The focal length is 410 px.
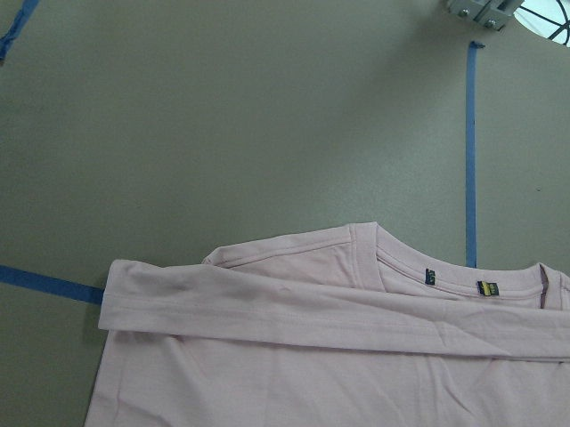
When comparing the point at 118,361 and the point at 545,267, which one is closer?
the point at 118,361

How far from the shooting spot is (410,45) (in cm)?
42.1

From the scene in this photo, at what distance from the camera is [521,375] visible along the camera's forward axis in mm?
315

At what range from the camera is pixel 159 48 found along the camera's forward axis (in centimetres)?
34.6

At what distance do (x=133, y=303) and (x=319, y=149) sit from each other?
0.188 m

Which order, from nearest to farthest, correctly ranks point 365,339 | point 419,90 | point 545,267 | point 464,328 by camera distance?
point 365,339, point 464,328, point 545,267, point 419,90

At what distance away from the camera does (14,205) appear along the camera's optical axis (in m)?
0.273

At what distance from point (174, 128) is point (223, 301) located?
0.460 ft

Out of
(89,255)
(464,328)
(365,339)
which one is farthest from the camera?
(464,328)

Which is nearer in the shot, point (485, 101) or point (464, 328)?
point (464, 328)

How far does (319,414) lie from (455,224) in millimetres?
192

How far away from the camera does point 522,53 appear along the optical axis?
1.506ft

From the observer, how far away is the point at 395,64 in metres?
0.406

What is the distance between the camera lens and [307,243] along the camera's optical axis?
313 mm

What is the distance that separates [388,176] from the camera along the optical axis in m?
0.355

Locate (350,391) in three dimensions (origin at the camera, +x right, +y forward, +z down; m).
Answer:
(0.044, 0.279, 0.119)

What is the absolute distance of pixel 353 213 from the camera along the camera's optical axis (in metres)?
0.333

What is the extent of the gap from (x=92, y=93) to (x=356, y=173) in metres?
0.217

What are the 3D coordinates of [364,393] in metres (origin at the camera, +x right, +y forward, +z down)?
(0.054, 0.281, 0.121)

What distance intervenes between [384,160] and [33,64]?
11.37 inches

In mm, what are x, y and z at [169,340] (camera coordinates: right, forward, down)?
(-74, 264, 79)

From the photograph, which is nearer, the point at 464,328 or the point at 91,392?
the point at 91,392

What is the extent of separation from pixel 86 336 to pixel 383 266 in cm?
21.2
